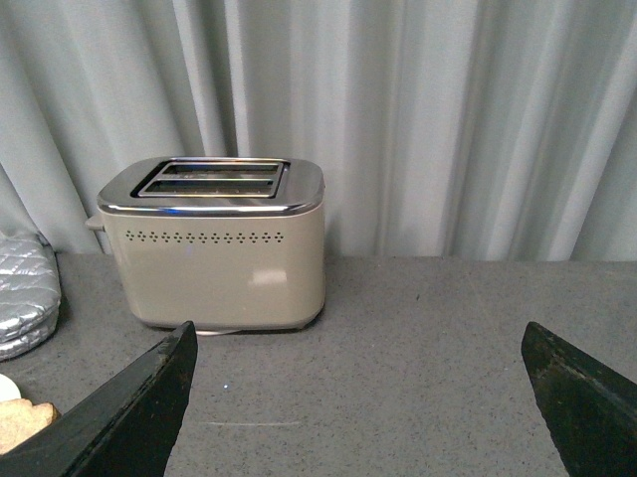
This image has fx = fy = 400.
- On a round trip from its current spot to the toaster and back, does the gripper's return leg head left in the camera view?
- no
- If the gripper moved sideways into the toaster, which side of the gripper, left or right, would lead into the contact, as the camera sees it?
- left
